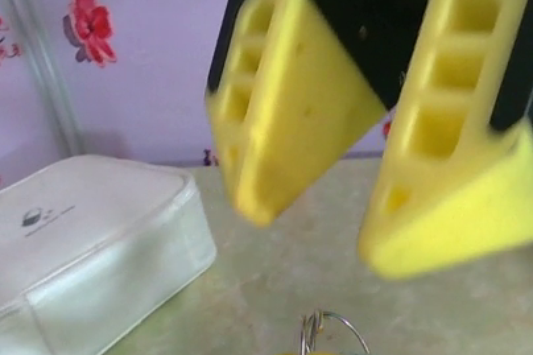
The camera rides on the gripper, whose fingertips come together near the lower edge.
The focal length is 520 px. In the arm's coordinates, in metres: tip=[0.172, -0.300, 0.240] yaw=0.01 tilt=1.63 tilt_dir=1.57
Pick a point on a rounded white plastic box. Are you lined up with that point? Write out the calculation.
Rounded white plastic box: pixel (33, 268)
Spot straight below the gripper: below the picture
Gap right in the picture ~ -0.239 m
Gap up in the picture ~ 0.265 m
Picture right, in the arm's axes = (cos(yaw), sin(yaw)) = (cos(0.01), sin(0.01)) = (1.000, 0.010)
Picture up, in the arm's axes = (-sin(yaw), cos(yaw)) = (-0.010, 1.000)
Move = gap right * picture right + gap up * picture up = -0.239 * (1.000, 0.010) + 0.265 * (-0.010, 1.000) = (-0.242, 0.263) m
Target = tip + move = (0.172, -0.300) + (-0.242, 0.263) = (-0.070, -0.037) m
Distance to move = sqrt((-0.242)**2 + 0.263**2) = 0.357 m
Lined up (within 0.02 m)? 0.357 >= 0.02, so no
